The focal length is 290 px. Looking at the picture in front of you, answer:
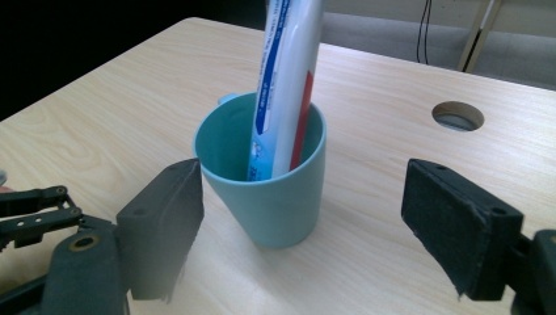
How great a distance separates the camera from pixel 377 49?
161.5 centimetres

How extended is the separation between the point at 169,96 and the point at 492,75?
1563 millimetres

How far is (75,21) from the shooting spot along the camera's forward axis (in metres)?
1.088

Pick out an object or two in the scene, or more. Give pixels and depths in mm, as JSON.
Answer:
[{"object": "mug", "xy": [269, 190], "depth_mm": 161}]

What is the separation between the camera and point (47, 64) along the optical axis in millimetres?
1060

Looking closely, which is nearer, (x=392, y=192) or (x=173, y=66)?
(x=392, y=192)

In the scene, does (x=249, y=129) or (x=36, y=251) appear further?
(x=36, y=251)

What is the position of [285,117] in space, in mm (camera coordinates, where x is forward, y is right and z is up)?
(174, 5, 25)

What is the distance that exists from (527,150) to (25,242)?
0.440m

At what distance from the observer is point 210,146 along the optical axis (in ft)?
0.670

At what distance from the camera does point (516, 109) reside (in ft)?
1.005

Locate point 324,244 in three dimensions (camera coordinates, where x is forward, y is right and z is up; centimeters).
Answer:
(23.1, 3.9, -7.0)

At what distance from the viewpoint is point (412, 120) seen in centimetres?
31.6

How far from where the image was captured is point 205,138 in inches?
7.79

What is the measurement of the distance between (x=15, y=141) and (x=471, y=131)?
0.576 metres

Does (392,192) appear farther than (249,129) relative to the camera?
Yes

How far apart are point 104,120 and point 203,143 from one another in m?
0.281

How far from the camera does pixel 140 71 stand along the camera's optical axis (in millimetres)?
478
